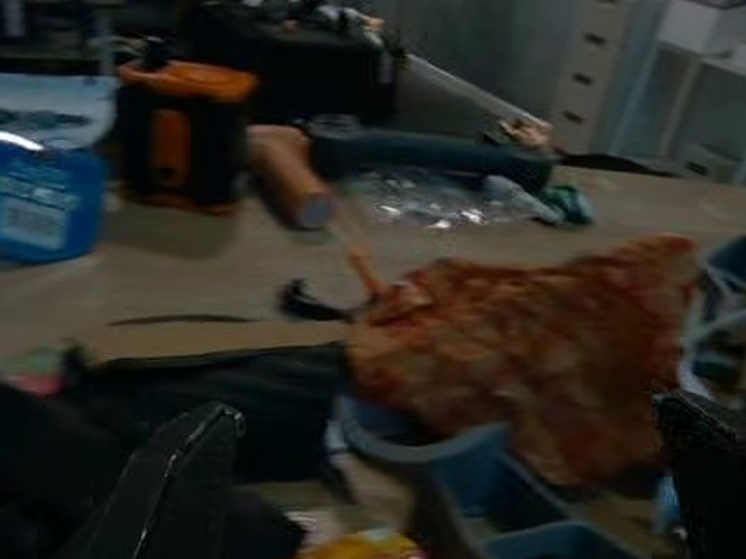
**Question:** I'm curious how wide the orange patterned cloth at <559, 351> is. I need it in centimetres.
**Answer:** 12.9 cm.

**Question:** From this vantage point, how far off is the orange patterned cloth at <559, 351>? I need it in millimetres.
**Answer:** 297 mm.

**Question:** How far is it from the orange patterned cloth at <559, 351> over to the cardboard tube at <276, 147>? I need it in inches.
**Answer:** 11.9 in.

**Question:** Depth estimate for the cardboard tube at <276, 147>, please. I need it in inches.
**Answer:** 20.6 in.

